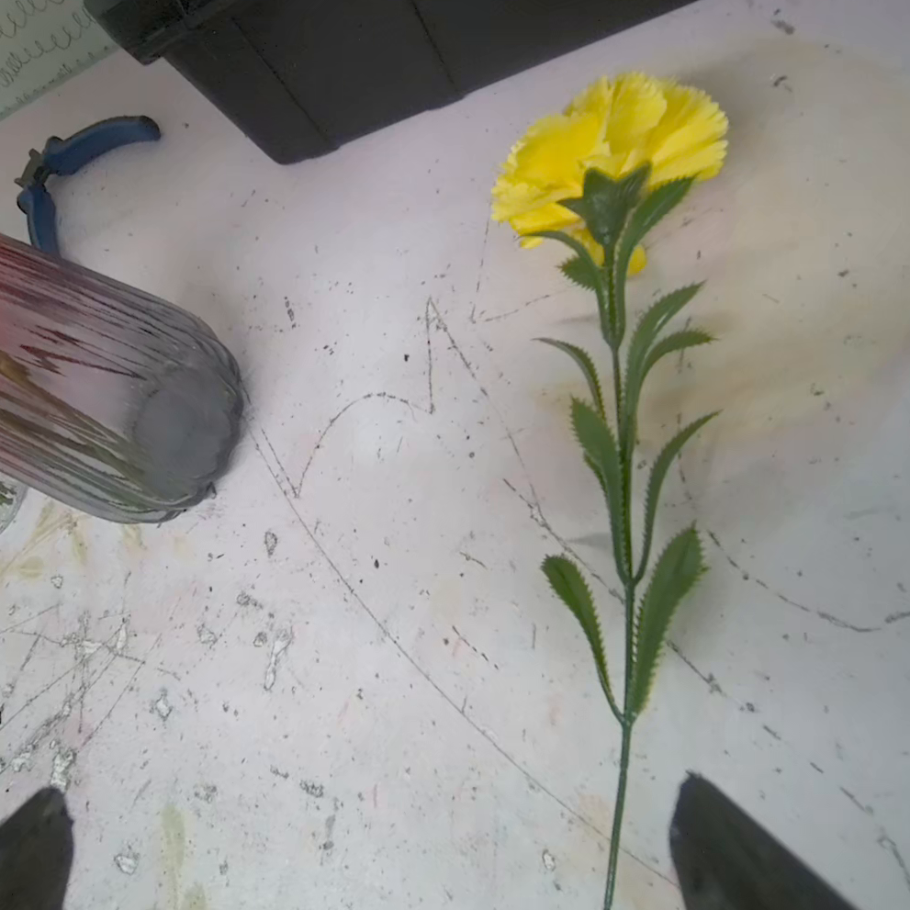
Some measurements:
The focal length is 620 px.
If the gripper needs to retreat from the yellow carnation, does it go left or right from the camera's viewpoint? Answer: left
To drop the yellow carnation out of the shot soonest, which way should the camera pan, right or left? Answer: left
